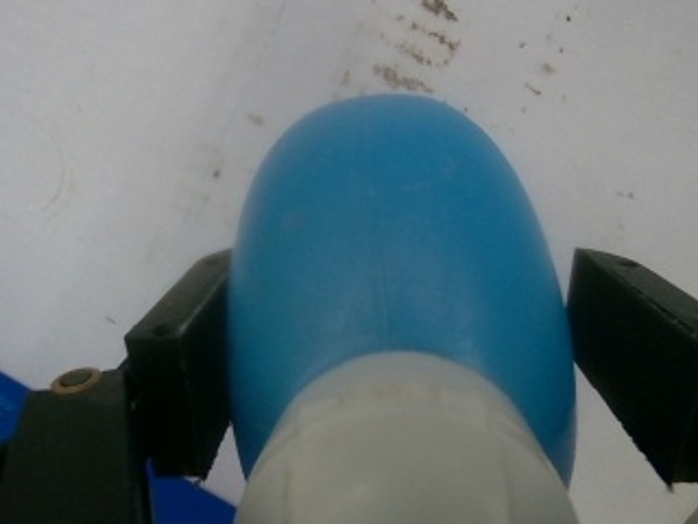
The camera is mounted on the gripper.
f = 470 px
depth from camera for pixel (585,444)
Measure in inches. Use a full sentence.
The camera's distance to pixel (585,444) comes out to 9.1 inches.
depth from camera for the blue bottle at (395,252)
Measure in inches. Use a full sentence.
The camera's distance to the blue bottle at (395,252) comes out to 3.1 inches.
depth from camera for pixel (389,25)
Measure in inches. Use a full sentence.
The camera's distance to pixel (389,25) comes out to 8.1 inches.
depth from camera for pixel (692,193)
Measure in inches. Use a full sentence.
The camera's distance to pixel (692,193) comes out to 8.1 inches.
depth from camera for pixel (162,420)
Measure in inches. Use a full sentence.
The camera's distance to pixel (162,420) comes out to 3.0 inches.
